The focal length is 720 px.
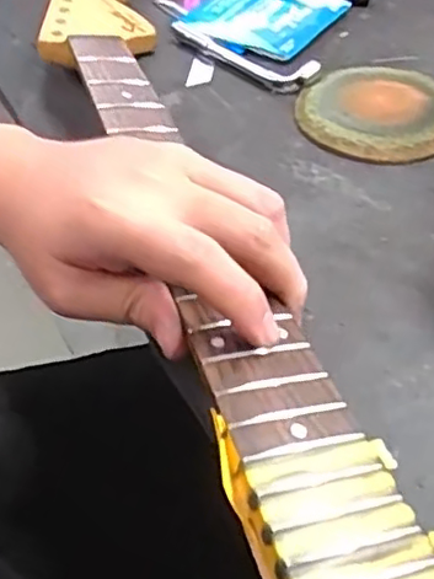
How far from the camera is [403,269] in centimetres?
41.3

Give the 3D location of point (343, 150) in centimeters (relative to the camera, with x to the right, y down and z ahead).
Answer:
(8.6, -9.4, 49.0)

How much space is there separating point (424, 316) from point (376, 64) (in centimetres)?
27.1

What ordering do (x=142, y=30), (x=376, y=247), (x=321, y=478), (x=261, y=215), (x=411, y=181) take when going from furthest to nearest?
(x=142, y=30) > (x=411, y=181) > (x=376, y=247) > (x=261, y=215) > (x=321, y=478)

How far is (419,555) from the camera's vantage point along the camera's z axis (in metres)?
0.240

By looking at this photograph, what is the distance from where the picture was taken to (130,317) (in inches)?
13.18

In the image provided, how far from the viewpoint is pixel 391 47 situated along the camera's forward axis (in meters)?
0.601

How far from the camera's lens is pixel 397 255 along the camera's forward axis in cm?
42.1

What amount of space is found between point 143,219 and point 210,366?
6.7 centimetres

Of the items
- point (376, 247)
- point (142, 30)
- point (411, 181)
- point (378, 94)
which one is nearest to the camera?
point (376, 247)

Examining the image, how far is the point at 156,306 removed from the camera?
32.2 cm

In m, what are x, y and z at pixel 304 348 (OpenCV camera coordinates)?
(0.038, 0.026, 0.311)

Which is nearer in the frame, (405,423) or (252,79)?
(405,423)

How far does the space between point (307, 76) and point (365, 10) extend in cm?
14.7

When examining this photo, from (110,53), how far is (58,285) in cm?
25.5

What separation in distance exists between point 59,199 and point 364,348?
170 millimetres

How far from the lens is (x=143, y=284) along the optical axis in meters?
0.329

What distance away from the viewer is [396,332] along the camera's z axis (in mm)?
380

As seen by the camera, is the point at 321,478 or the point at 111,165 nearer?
the point at 321,478

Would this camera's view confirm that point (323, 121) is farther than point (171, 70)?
No

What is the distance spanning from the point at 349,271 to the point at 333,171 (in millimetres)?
89

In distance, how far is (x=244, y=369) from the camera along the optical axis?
298mm

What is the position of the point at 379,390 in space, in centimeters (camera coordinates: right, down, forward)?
(8.1, 5.0, 35.2)
